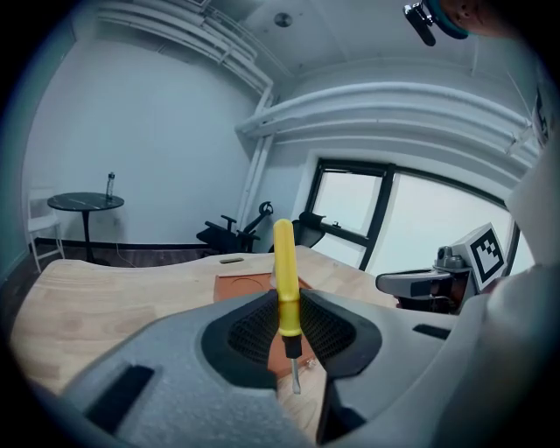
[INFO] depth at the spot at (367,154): 116.4 cm
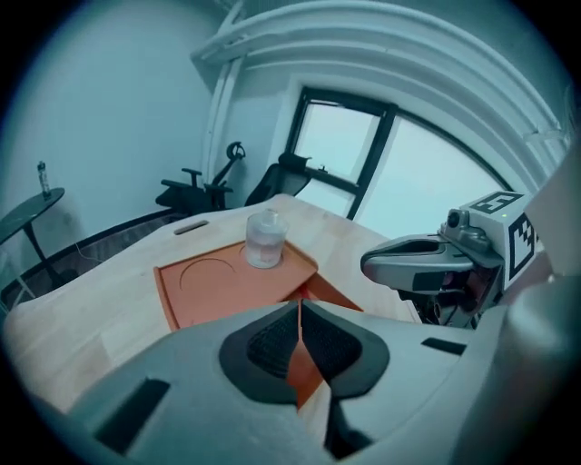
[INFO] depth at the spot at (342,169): 128.5 cm
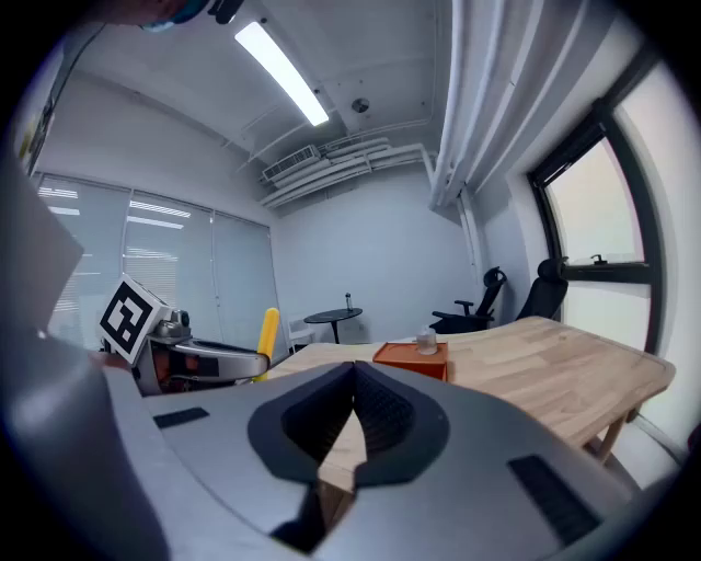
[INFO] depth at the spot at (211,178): 169.8 cm
